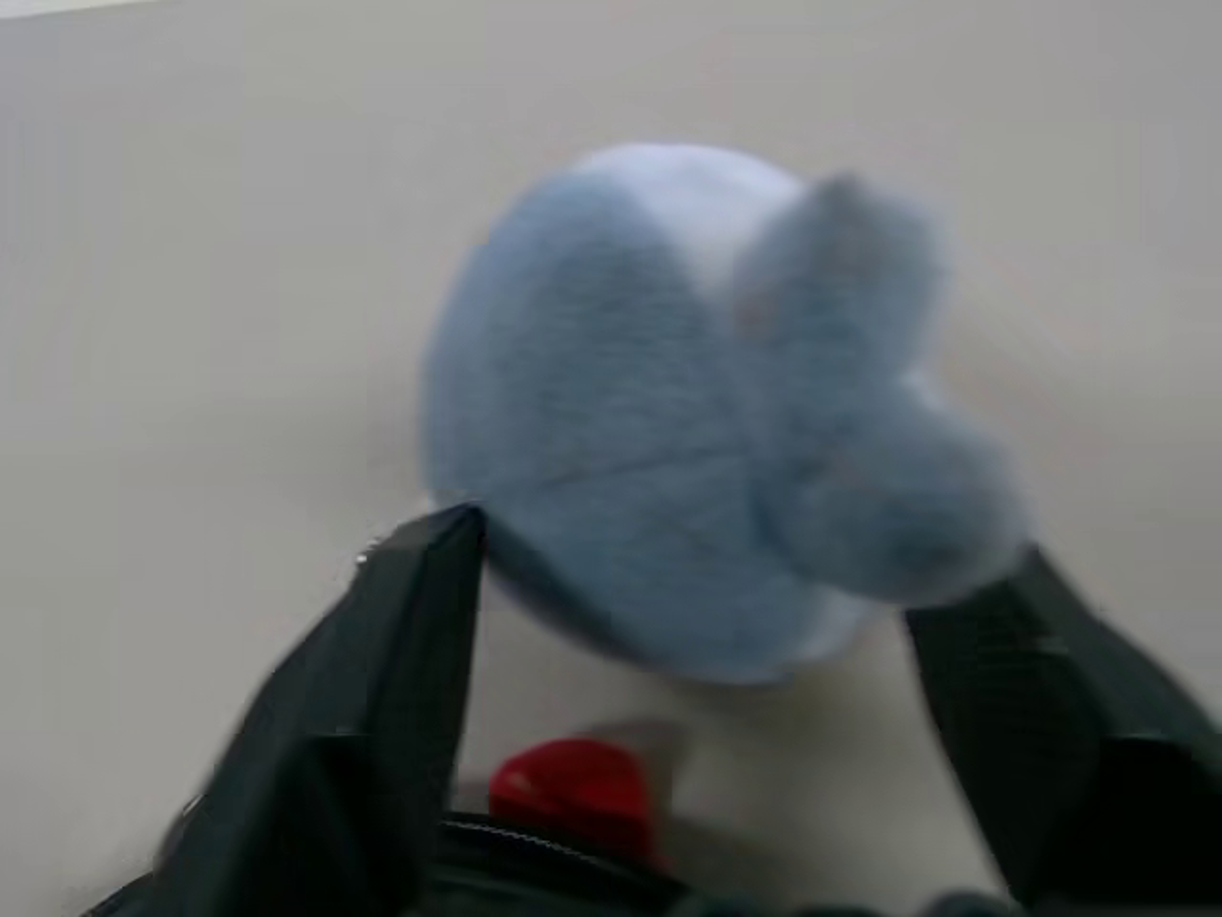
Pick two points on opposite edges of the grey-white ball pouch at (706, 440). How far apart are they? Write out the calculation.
True size ~ 6.8 cm
Edge pixels: (609, 150), (783, 670)
Size in pixels = sqrt((783 - 609)**2 + (670 - 150)**2) = 548 px
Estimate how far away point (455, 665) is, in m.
0.087
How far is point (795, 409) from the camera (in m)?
0.071
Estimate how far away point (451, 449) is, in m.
0.105
